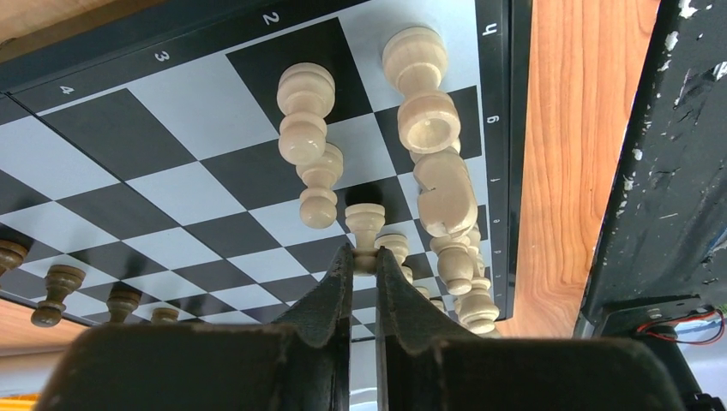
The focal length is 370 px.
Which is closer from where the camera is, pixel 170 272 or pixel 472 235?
pixel 472 235

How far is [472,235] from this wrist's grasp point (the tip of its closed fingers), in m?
0.047

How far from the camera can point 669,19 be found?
115 mm

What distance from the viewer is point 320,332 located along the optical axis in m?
0.068

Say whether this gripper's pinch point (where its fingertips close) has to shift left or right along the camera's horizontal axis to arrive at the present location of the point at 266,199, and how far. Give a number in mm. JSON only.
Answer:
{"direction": "left", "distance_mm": 40}

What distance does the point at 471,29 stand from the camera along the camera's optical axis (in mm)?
95

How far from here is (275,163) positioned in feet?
0.429

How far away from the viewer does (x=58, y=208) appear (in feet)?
0.474

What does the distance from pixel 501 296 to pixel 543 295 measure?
0.075 meters

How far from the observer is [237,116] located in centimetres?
11.3

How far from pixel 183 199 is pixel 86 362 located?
0.123m

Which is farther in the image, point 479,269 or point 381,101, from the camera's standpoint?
point 479,269

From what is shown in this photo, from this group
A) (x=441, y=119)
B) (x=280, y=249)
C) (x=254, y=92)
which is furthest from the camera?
(x=280, y=249)

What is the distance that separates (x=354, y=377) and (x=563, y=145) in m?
0.243

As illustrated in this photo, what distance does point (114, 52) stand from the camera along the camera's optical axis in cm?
9.5

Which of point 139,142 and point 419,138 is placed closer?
point 419,138

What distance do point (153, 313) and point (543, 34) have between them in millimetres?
256

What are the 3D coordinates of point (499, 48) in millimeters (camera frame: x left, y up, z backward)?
(-35, 44, -100)

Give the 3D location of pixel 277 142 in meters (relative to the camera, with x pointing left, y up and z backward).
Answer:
(0.031, 0.022, -0.123)

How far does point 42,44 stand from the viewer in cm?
9.6

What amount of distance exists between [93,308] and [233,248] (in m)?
0.123

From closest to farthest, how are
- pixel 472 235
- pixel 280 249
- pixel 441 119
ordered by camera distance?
1. pixel 441 119
2. pixel 472 235
3. pixel 280 249

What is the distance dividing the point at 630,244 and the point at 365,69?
0.221m

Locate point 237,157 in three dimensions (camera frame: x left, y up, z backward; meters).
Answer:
(0.046, 0.018, -0.128)

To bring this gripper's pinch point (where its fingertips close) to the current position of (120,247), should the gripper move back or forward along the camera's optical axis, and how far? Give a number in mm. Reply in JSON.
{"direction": "forward", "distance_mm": 21}

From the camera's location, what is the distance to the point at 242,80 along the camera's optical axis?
103 millimetres

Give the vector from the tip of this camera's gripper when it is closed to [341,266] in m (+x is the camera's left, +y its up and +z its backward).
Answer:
(0.007, 0.000, 0.034)
